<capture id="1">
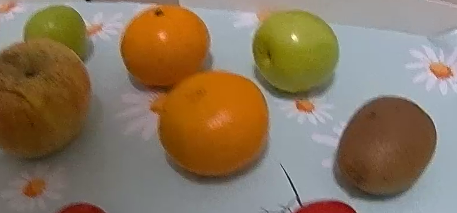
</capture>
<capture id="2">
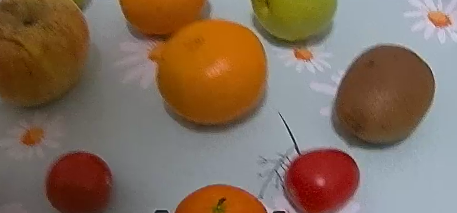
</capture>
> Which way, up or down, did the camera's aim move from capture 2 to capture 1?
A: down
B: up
B: up
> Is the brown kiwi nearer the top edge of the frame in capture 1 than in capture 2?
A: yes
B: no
B: no
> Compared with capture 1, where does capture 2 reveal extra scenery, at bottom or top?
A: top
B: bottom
B: bottom
